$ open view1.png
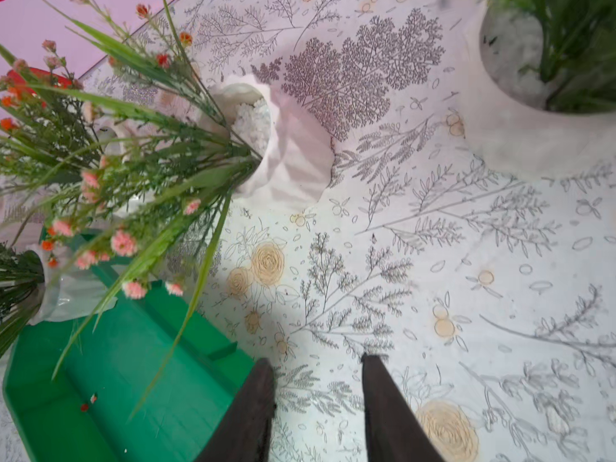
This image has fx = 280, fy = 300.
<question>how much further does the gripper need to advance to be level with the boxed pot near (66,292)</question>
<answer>18.5 centimeters</answer>
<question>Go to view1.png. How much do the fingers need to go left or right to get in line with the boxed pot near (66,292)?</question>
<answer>left: 28.6 centimeters</answer>
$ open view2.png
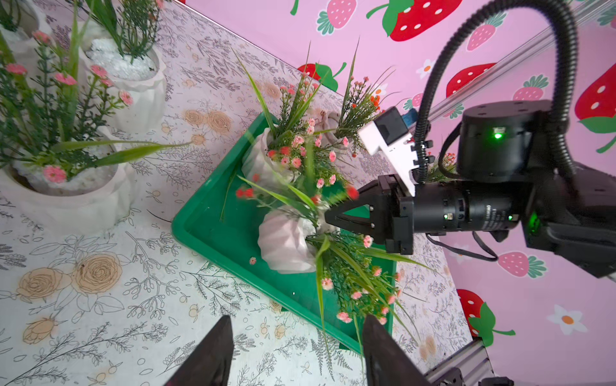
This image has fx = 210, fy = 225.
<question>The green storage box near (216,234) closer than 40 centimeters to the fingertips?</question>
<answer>yes</answer>
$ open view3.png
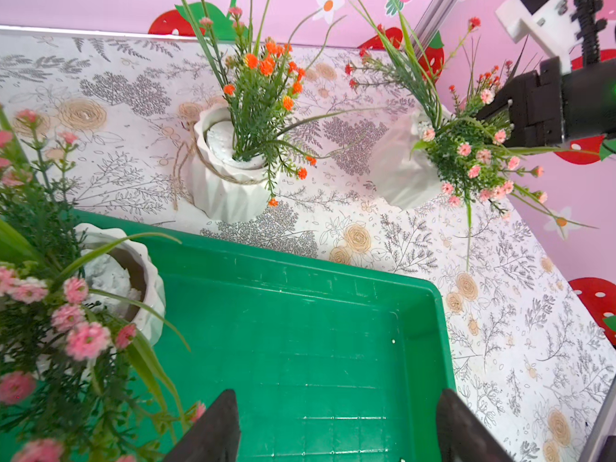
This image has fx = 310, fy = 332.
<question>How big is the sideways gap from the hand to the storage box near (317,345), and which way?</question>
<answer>left: 2.4 centimeters</answer>
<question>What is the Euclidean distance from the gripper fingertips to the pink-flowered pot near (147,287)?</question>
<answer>18.0 centimeters</answer>
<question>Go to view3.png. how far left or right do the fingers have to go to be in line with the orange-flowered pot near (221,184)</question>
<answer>left: 11.0 centimeters</answer>
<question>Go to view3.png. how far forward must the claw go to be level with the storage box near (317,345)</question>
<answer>16.2 centimeters</answer>
